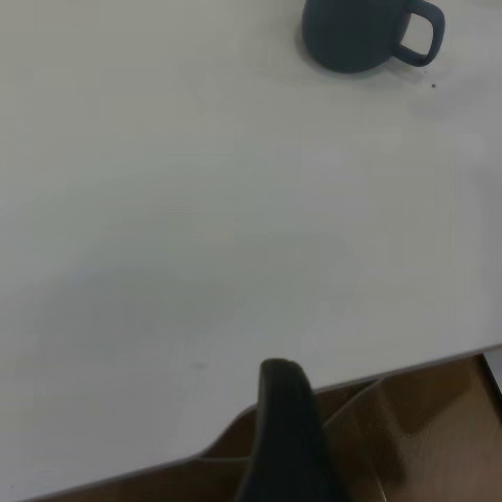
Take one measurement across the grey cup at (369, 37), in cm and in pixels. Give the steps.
Physical size ≈ 12.1 cm
Edge pixels: (301, 37), (443, 37)
Size in the image = 443 - 301 = 142 px
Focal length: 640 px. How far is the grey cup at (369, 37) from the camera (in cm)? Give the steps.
Distance from the camera = focal length * physical size / size in the image = 640 * 12.1 / 142 = 54.5 cm
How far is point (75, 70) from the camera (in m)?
0.596
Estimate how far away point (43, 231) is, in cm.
52.1
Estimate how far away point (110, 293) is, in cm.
49.8
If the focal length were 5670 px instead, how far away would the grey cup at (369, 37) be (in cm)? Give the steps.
Distance from the camera = focal length * physical size / size in the image = 5670 * 12.1 / 142 = 483.1 cm
